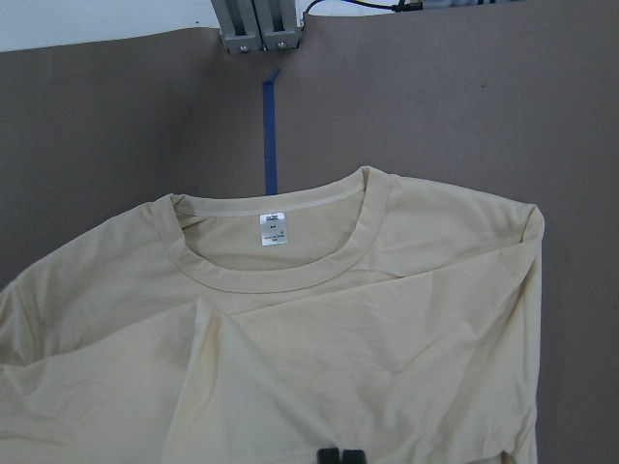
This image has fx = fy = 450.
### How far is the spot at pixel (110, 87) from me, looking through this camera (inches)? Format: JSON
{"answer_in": 15.8}

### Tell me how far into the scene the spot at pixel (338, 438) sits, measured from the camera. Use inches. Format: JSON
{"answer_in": 13.1}

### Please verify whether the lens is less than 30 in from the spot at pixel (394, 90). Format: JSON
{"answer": true}

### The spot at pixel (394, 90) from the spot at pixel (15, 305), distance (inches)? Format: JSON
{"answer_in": 14.2}

